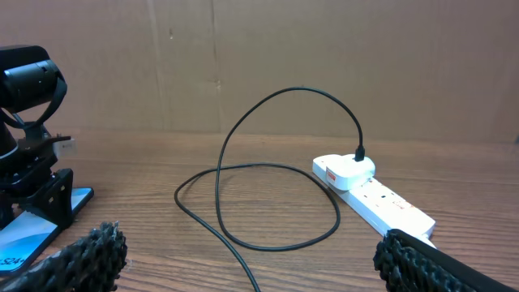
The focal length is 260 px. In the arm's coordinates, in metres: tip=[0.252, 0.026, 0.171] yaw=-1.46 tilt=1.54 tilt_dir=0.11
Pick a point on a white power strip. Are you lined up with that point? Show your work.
White power strip: pixel (386, 211)
Spot straight below the gripper: below the picture
Gap right in the picture ≈ 0.165 m
Gap up in the picture ≈ 0.198 m
Picture right, in the arm's axes = (cos(yaw), sin(yaw)) = (cos(-1.46), sin(-1.46)) = (0.111, -0.994)
Picture up, in the arm's axes = (-sin(yaw), cos(yaw)) = (0.994, 0.111)
Move = gap right * picture right + gap up * picture up = 0.165 * (0.111, -0.994) + 0.198 * (0.994, 0.111) = (0.215, -0.142) m
Target = tip + move = (0.252, 0.026) + (0.215, -0.142) = (0.467, -0.116) m
Length of the move = sqrt(0.215^2 + (-0.142)^2) = 0.258 m
Lined up (within 0.02 m)? 0.258 >= 0.02, so no
